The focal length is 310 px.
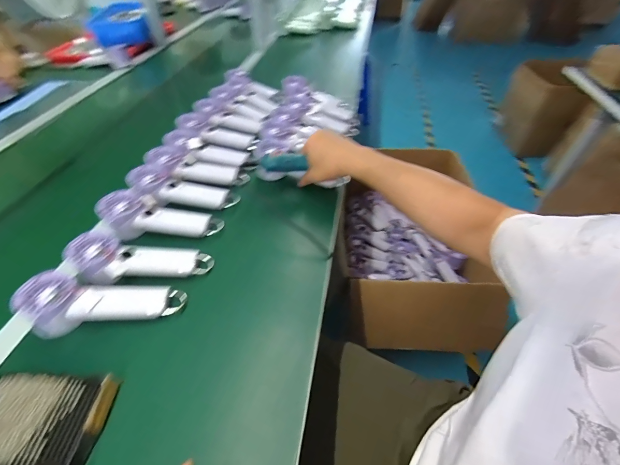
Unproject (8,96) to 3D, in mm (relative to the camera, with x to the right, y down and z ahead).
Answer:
(-928, -420, 959)

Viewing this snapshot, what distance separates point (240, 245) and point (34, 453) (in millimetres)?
384

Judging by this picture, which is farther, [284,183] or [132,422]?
[284,183]

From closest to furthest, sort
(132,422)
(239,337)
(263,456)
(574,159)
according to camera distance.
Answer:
(132,422) → (263,456) → (239,337) → (574,159)

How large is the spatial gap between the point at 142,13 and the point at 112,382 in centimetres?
157.4

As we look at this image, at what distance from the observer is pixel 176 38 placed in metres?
1.43

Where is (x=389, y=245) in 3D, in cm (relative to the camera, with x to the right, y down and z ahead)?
(34.4, 5.7, 134.0)

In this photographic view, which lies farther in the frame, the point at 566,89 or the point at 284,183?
the point at 566,89

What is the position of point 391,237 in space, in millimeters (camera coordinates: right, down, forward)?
(366, 22, 1390)

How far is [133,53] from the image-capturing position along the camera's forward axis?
1.32m

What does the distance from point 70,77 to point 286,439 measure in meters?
1.37

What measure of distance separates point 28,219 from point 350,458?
122.1cm

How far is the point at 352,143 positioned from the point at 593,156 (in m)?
1.12

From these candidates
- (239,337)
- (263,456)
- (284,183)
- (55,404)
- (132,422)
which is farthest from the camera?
(284,183)

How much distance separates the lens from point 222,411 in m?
0.51

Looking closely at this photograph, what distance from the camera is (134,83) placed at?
1.31 meters

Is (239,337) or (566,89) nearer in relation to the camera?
(239,337)

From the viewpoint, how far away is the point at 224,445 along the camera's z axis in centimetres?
48.2

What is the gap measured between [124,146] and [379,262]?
3.854ft

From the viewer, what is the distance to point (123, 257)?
47.2cm

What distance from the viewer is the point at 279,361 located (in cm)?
58.4

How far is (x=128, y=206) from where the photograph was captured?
53.6cm

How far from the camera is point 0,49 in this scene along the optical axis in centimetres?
110.1
